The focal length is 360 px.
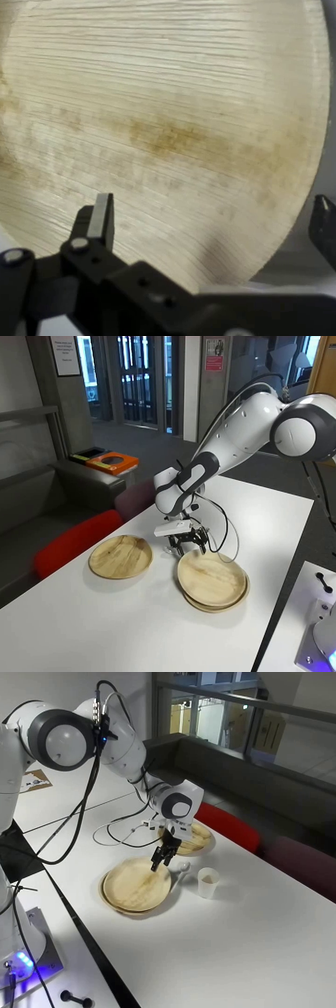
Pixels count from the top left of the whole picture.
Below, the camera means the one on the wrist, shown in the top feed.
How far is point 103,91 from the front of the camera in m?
0.226

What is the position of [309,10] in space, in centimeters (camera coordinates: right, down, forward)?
(5.6, -6.3, 15.0)

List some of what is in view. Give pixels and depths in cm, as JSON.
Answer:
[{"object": "pale wooden plate", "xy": [145, 78], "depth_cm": 21.5}]

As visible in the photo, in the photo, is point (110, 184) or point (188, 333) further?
point (110, 184)

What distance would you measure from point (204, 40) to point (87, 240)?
12.9 cm

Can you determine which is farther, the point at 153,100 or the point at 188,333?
the point at 153,100

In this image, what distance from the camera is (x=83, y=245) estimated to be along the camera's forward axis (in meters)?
0.111

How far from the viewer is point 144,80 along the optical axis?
0.215 m

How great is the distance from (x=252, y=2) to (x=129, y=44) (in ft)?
0.247

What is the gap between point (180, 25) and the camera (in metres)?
0.198

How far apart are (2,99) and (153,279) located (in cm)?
20.5

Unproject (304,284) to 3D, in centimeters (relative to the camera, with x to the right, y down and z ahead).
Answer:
(8.2, 7.0, 22.8)

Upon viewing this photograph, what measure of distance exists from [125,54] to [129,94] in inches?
0.95

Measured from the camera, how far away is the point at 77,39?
0.735ft

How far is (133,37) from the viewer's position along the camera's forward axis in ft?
0.695

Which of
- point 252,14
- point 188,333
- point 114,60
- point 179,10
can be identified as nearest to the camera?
point 188,333

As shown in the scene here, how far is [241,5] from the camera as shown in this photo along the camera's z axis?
0.175 meters

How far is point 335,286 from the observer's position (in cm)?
22.2
